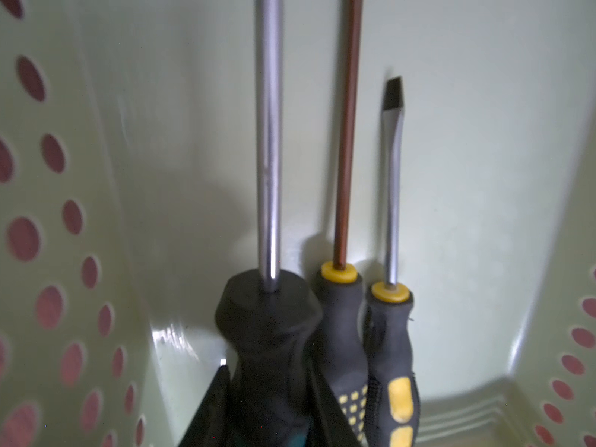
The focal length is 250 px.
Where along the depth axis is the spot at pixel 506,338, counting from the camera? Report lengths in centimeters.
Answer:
14.6
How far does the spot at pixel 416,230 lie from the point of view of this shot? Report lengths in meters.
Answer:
0.113
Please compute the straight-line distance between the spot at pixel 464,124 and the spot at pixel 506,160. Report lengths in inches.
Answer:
1.0
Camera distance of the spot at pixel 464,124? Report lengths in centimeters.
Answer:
10.5
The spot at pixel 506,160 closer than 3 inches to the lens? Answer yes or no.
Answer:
No
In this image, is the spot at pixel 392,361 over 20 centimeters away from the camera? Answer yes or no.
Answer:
No
